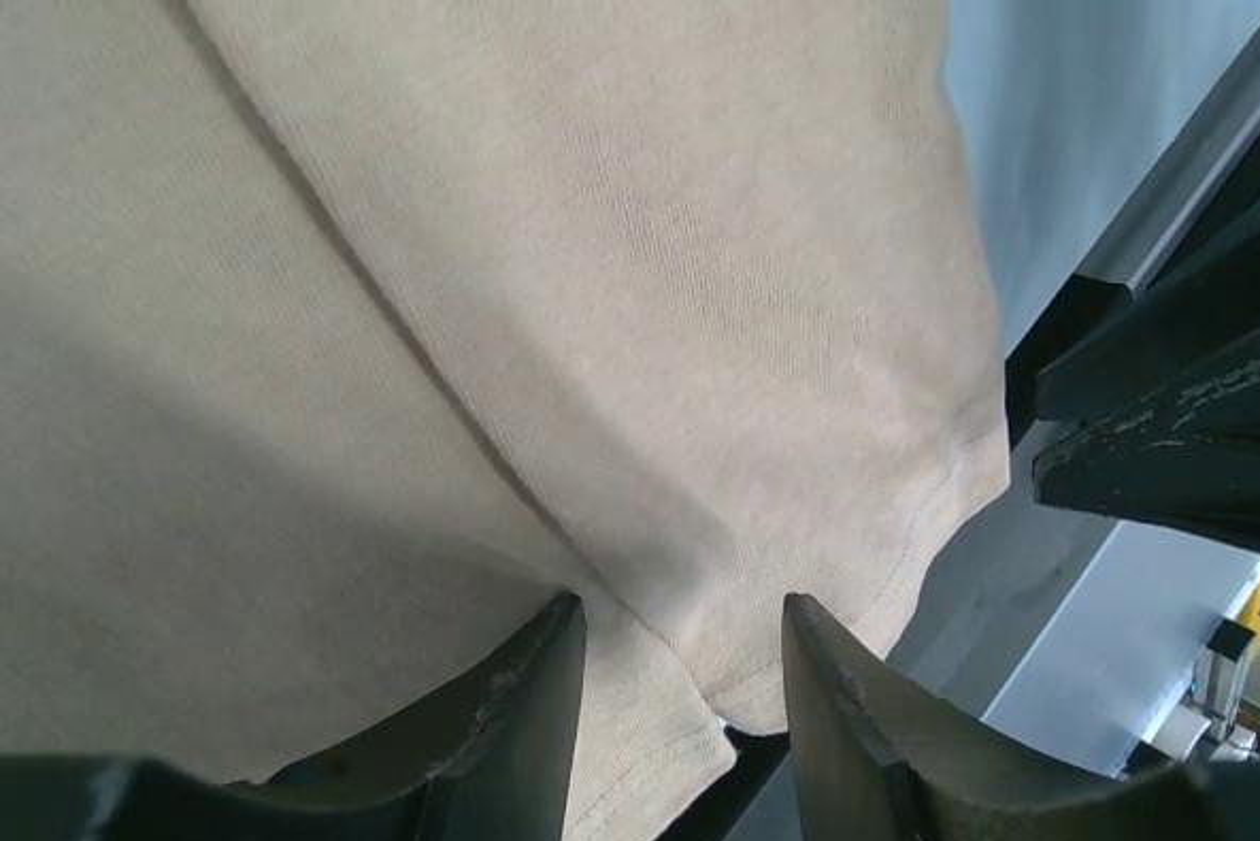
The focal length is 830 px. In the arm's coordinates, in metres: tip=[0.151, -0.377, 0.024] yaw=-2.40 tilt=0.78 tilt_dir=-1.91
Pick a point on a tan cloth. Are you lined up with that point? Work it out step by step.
Tan cloth: at (422, 314)
Where the gripper would land, going straight down: (640, 577)
Offset right in the picture ~ -0.032 m
Offset up in the picture ~ 0.058 m
Picture right, in the arm's axes = (cos(yaw), sin(yaw)) = (cos(-2.40), sin(-2.40)) = (-0.737, -0.675)
Picture up, in the arm's axes = (-sin(yaw), cos(yaw)) = (0.675, -0.737)
Move = offset right * picture right + offset up * picture up = -0.032 * (-0.737, -0.675) + 0.058 * (0.675, -0.737) = (0.063, -0.021) m
Goal = tip + move = (0.151, -0.377) + (0.063, -0.021) = (0.214, -0.398) m
Length of the move = sqrt(0.063**2 + (-0.021)**2) = 0.066 m
Lined up (within 0.02 m)? 0.066 >= 0.02, so no
